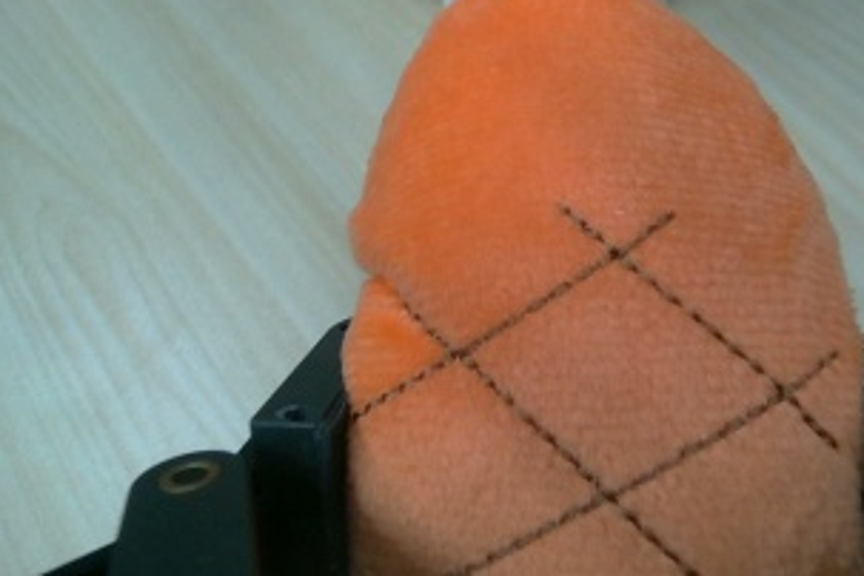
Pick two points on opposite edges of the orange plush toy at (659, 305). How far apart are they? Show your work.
True size ≈ 5.9 cm
Opposite edges: (360, 305), (851, 305)
Apparent size = 851 - 360 = 491 px
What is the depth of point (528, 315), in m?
0.068
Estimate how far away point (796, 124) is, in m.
0.193
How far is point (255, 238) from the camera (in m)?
0.184
